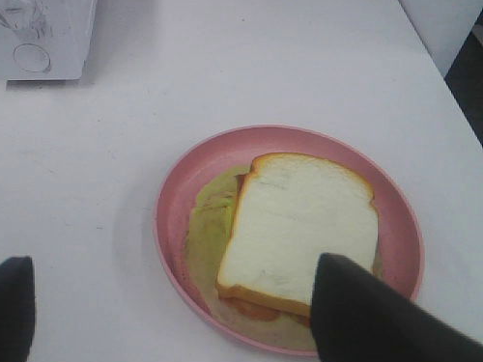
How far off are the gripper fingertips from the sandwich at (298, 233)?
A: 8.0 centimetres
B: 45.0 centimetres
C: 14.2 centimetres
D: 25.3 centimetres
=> D
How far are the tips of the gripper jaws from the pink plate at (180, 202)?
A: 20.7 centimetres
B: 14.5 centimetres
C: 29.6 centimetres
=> C
